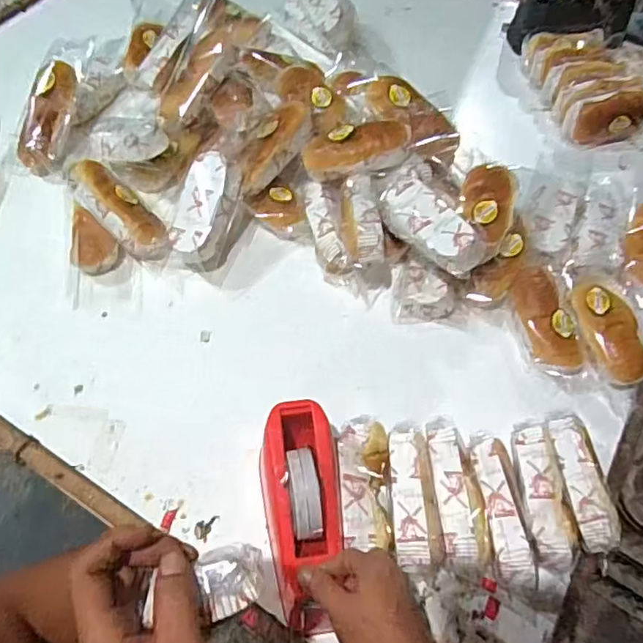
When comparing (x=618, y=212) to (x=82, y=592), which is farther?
(x=618, y=212)

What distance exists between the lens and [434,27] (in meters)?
1.12

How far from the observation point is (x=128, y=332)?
70.5 centimetres

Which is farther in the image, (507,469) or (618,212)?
(618,212)

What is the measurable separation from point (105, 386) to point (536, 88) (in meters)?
0.87

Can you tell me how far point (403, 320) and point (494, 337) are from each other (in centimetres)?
11.8

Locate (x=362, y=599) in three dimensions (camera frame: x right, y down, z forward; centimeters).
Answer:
(3.0, 21.0, 43.0)

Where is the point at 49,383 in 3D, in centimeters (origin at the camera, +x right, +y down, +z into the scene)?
(-32.5, 7.4, 67.1)

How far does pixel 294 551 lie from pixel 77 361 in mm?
353

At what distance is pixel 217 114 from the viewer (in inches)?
30.74

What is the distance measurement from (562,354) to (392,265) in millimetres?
241

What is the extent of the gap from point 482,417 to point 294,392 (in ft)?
0.72

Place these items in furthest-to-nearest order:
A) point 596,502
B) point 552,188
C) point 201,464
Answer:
1. point 552,188
2. point 201,464
3. point 596,502

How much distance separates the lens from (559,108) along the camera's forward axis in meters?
0.97

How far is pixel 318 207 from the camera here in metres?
0.75

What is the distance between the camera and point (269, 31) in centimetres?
103.3

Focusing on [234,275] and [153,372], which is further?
[234,275]

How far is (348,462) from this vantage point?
58.1 cm

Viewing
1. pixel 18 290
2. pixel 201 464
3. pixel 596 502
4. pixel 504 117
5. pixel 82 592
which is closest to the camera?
pixel 82 592

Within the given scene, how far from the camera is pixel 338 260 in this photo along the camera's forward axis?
2.390 feet

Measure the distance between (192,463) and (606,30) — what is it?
1077 millimetres

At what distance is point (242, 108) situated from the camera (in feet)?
2.58

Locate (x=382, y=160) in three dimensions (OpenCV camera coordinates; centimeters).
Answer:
(7.9, -20.9, 74.0)
